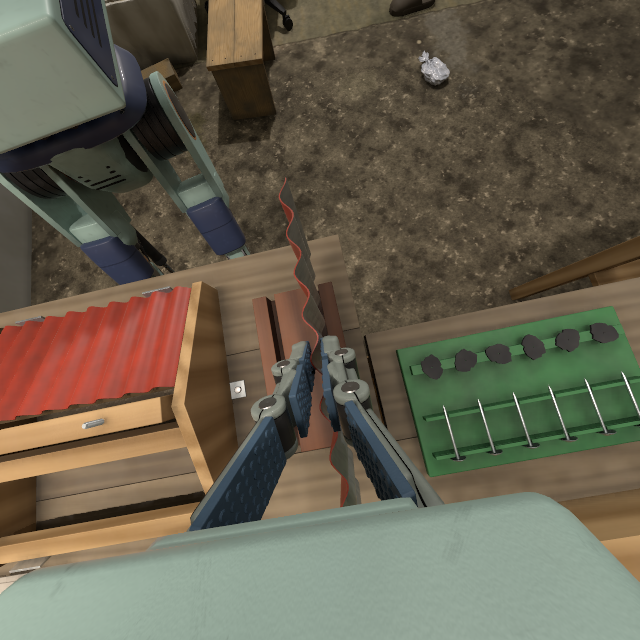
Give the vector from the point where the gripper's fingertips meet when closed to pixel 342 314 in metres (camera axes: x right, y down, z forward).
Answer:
(0.034, -0.039, 0.186)

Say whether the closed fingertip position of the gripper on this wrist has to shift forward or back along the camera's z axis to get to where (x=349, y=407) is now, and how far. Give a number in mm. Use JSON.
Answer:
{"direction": "back", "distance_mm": 72}

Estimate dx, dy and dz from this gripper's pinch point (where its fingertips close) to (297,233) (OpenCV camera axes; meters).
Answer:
(-0.017, -0.104, 0.038)

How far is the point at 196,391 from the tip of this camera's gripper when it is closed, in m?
0.177

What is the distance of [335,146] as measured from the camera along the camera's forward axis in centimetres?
129.1

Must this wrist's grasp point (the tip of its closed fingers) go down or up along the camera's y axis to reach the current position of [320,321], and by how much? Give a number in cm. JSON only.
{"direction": "up", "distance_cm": 2.9}

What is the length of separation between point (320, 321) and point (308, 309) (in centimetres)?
7.9

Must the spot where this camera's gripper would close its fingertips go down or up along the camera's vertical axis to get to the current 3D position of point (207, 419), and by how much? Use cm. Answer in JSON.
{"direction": "down", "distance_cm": 8.3}

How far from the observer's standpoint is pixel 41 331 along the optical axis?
32.8cm

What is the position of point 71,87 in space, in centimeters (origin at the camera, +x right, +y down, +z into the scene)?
(-26.3, -24.6, 25.7)

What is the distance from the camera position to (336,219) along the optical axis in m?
1.223

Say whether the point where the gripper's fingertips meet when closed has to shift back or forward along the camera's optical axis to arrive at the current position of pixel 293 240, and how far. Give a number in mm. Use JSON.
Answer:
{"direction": "forward", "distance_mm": 36}

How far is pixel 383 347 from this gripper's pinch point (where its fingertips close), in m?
0.195

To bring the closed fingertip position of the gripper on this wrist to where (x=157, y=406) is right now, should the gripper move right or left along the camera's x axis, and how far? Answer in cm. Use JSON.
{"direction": "left", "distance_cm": 15.4}

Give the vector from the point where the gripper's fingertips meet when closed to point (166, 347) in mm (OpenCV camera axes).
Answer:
(-177, 1, 115)

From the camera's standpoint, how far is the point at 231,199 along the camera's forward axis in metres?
1.296

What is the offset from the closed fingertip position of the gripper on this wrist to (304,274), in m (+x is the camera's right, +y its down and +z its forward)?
(-0.011, -0.069, 0.038)

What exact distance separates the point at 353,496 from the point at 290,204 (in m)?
0.245

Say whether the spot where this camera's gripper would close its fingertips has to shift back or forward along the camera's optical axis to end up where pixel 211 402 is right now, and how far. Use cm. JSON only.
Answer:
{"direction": "forward", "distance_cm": 12.7}
